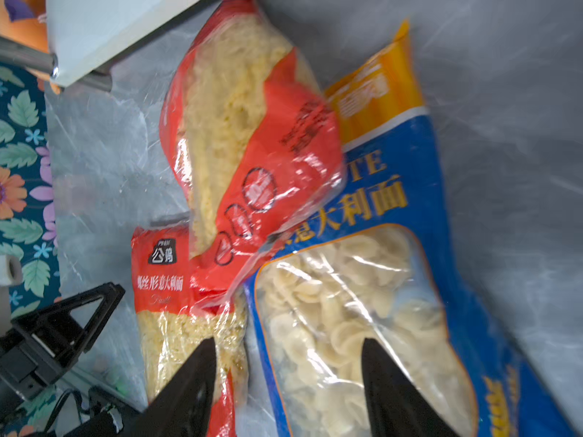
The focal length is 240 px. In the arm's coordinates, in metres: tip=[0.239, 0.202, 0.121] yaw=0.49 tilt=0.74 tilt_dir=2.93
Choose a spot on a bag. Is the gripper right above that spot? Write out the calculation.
Bag: pixel (361, 278)
Where the gripper would land: (283, 350)
Gap right in the image ≈ 0.013 m
Gap up in the image ≈ 0.016 m
Image right, in the arm's axes = (cos(yaw), sin(yaw)) = (cos(0.49), sin(0.49)) = (0.882, 0.471)
Image up, in the arm's axes = (-sin(yaw), cos(yaw)) = (-0.471, 0.882)
Move = gap right × image right + gap up × image up = 0.013 × (0.882, 0.471) + 0.016 × (-0.471, 0.882) = (0.004, 0.020) m
Goal = tip + move = (0.239, 0.202) + (0.004, 0.020) = (0.243, 0.222) m
Length of the move = √(0.004² + 0.020²) = 0.02040 m
Lined up (within 0.02 m)? 0.02040 ≥ 0.02, so no
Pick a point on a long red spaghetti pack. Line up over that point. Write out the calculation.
Long red spaghetti pack: pixel (249, 128)
Where the gripper would land: (283, 350)
Gap right in the image ≈ -0.040 m
Gap up in the image ≈ 0.093 m
Image right, in the arm's axes = (cos(yaw), sin(yaw)) = (cos(0.49), sin(0.49)) = (0.882, 0.471)
Image up, in the arm's axes = (-sin(yaw), cos(yaw)) = (-0.471, 0.882)
Move = gap right × image right + gap up × image up = -0.040 × (0.882, 0.471) + 0.093 × (-0.471, 0.882) = (-0.079, 0.063) m
Goal = tip + move = (0.239, 0.202) + (-0.079, 0.063) = (0.160, 0.265) m
Length of the move = √((-0.079)² + 0.063²) = 0.101 m
Already lined up (within 0.02 m)? 0.101 ≥ 0.02, so no
